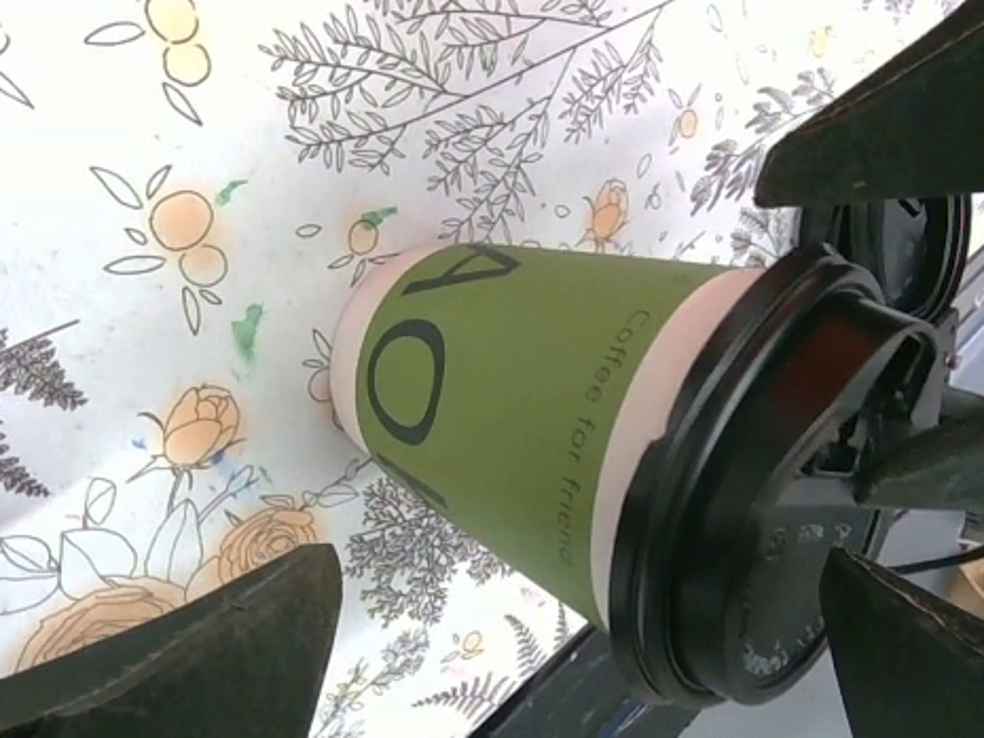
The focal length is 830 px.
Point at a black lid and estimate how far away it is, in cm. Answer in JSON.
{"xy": [735, 521], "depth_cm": 12.4}
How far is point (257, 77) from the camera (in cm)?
16.6
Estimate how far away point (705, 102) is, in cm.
27.9
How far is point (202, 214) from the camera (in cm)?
16.7
